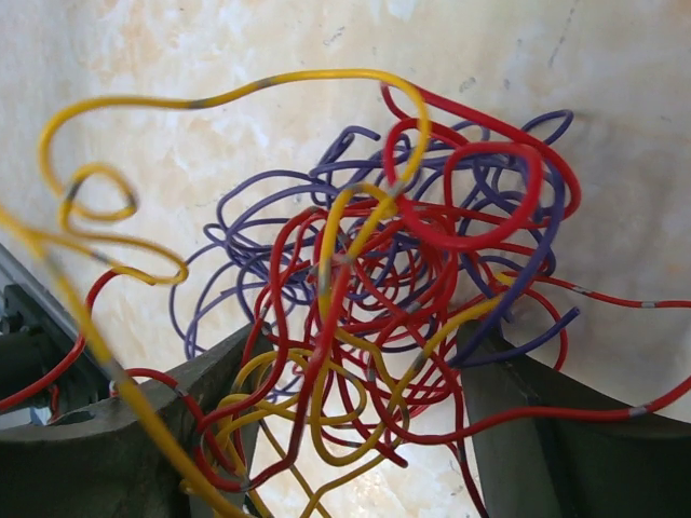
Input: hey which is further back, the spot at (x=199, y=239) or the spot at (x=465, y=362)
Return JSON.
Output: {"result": "spot at (x=199, y=239)"}
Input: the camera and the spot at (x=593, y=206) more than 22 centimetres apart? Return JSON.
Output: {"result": false}
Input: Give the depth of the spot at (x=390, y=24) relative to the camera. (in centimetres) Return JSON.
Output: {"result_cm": 16.3}
